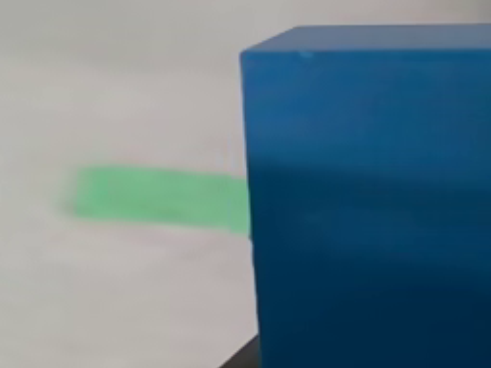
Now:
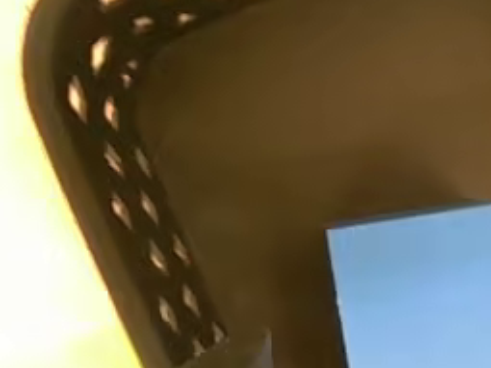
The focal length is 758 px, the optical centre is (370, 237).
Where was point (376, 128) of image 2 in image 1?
out of view
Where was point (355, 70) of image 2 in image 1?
out of view
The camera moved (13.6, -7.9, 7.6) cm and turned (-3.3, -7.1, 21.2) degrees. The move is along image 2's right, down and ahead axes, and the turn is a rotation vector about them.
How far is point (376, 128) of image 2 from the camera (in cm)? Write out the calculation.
In image 1: out of view, so can't triangulate
Estimated depth ≈ 20.5 cm
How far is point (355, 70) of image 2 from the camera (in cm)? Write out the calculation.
In image 1: out of view, so can't triangulate
Estimated depth ≈ 20.4 cm
